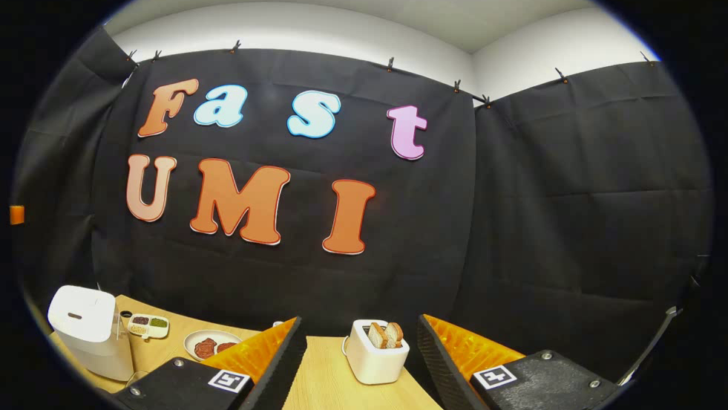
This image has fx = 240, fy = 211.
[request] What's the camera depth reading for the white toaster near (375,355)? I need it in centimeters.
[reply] 47.1cm.
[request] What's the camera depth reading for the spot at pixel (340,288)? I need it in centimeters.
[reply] 87.1cm.
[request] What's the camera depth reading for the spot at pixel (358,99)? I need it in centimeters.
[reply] 95.0cm.
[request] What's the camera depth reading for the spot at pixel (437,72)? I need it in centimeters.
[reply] 125.0cm.
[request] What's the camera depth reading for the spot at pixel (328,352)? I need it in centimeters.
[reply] 64.2cm.
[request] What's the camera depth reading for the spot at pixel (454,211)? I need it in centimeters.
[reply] 101.7cm.
